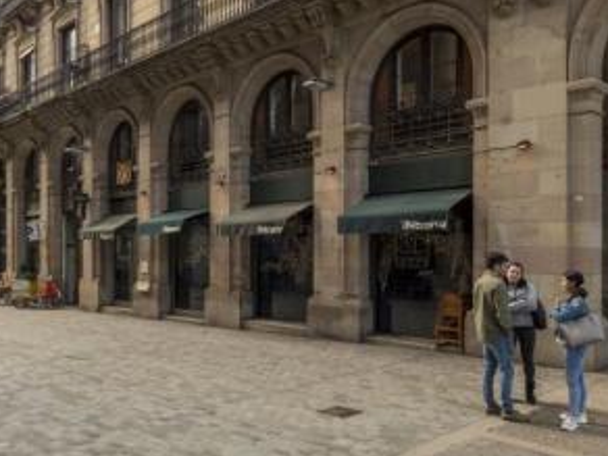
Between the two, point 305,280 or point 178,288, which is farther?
point 178,288

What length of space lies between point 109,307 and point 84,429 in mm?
13668

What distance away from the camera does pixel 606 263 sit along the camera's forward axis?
1318 centimetres

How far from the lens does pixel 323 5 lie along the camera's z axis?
12.7 metres

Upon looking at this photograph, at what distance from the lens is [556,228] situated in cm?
972

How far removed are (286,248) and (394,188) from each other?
338 centimetres

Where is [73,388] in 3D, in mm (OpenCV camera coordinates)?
(-2997, 2089, 8113)

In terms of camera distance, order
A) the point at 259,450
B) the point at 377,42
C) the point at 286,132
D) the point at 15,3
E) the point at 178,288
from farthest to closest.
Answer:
the point at 15,3
the point at 178,288
the point at 286,132
the point at 377,42
the point at 259,450

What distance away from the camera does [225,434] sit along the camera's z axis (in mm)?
6069

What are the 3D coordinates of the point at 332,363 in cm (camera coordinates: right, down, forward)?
(44, 214, 995)

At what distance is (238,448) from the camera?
5624 mm

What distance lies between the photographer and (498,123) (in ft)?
34.2

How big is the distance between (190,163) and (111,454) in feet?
41.3

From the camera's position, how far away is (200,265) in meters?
16.8

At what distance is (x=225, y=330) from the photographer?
47.8ft

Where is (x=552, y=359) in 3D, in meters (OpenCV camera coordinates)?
(3.74, 1.98, 9.55)

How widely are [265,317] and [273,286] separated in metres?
0.76

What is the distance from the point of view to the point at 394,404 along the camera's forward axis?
725 centimetres

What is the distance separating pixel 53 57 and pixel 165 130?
27.1ft

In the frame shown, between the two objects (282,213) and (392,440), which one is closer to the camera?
(392,440)

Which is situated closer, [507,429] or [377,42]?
[507,429]

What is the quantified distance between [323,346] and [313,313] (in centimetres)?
141

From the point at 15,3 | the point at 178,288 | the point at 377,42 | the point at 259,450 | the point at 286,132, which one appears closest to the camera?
the point at 259,450
